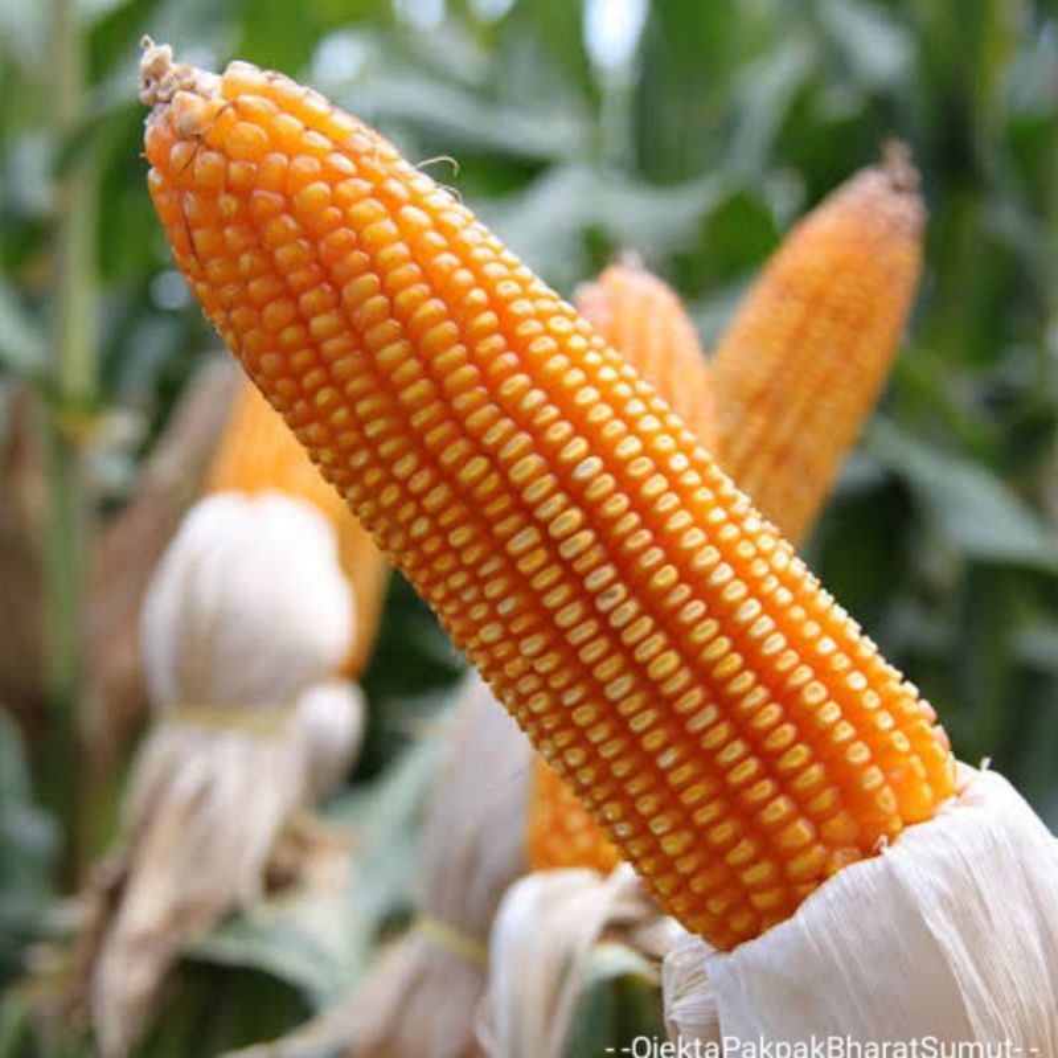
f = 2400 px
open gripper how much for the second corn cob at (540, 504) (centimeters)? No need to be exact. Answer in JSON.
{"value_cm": 5}
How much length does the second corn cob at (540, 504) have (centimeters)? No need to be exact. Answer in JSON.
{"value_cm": 18}
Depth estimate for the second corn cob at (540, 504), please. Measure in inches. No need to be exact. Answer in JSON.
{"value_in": 15}
